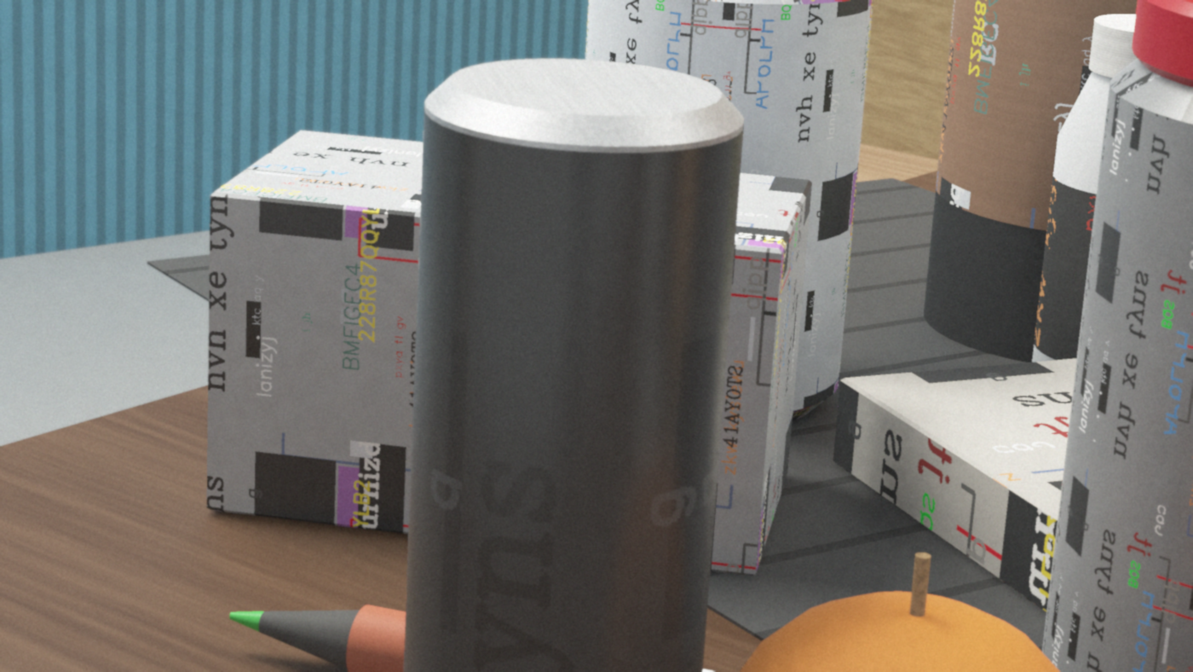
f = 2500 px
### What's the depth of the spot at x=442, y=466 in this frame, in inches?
16.4 inches.

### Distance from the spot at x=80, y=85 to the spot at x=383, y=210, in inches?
141.8 inches.

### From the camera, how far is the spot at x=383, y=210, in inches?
21.8 inches.

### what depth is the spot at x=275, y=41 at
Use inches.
167.8 inches.

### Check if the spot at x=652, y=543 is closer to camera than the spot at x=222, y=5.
Yes.

